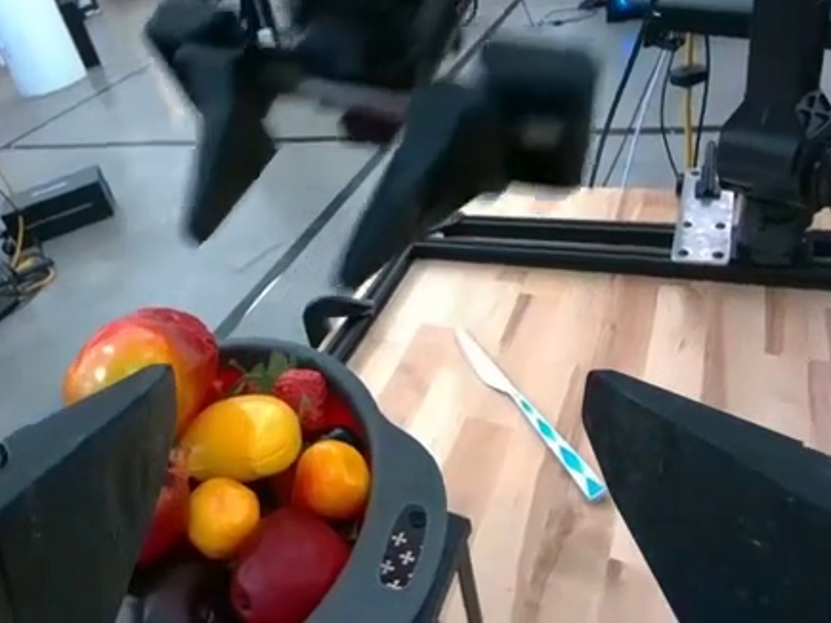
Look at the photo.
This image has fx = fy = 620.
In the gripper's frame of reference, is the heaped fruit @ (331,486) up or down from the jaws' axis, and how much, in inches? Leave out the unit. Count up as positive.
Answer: -4
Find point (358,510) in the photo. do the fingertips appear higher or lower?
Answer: higher
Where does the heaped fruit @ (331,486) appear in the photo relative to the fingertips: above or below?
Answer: below
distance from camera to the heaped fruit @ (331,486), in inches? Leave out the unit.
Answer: 10
